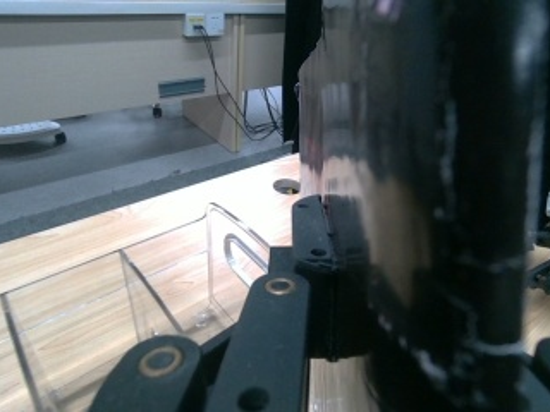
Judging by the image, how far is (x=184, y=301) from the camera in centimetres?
41.5

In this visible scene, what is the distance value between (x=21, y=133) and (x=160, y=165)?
0.61 meters

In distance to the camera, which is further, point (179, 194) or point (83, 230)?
point (179, 194)

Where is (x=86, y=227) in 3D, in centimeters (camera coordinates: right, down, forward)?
(-24.7, 2.8, 49.9)

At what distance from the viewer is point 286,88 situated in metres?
1.62

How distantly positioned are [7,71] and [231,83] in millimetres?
850

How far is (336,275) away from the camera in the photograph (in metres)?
0.09

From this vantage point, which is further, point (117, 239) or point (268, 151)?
point (268, 151)

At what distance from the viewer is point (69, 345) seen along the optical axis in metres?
0.36

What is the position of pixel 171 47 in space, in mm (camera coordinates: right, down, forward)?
(-410, -630, 1486)

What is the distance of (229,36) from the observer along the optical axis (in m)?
1.62

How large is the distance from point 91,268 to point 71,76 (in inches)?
50.48

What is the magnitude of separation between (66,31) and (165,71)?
1.211 ft

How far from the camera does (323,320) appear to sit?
0.09 metres

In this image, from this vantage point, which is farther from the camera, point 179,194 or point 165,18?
point 165,18

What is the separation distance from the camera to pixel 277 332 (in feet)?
0.21

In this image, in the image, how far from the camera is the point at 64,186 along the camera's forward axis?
155.8cm
